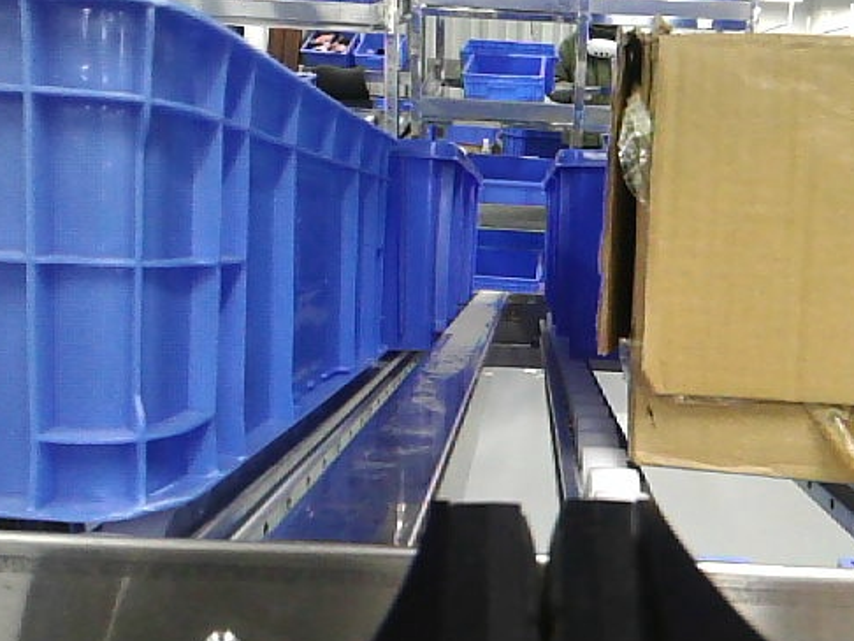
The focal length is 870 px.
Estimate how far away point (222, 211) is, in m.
0.324
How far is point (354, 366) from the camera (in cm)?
58.0
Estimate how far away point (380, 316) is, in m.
0.687
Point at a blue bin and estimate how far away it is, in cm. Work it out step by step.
Location: (176, 290)
Opposite edges: (186, 9), (186, 501)
Size in pixels = 501 - 9 = 492 px
Actual size ≈ 16.1 cm
Depth = focal length * actual size / size in pixels = 870 * 16.1 / 492 = 28.5 cm
